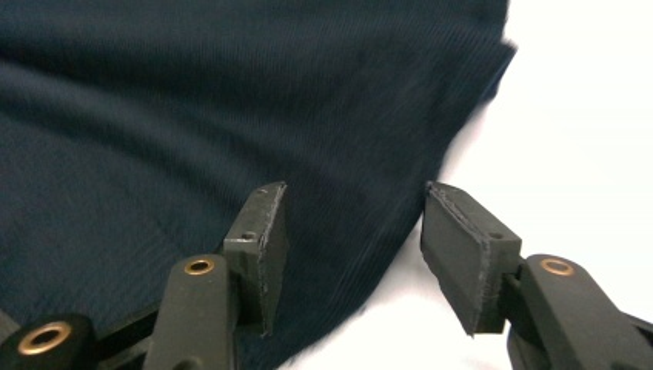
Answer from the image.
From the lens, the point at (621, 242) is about 0.122 m away.
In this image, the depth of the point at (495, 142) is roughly 0.144 m.
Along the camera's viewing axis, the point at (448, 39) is 0.142 m out.
